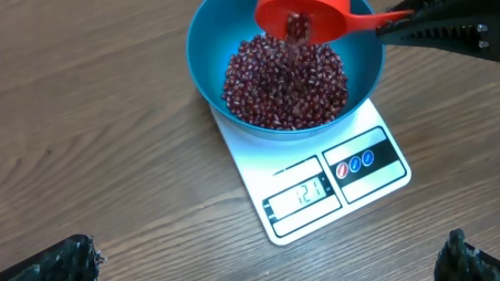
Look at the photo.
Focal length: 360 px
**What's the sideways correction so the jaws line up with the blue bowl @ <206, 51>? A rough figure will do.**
Left: 60 mm

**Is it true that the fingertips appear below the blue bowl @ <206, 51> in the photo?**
Yes

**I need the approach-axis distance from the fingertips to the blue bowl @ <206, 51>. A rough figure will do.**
Approx. 255 mm

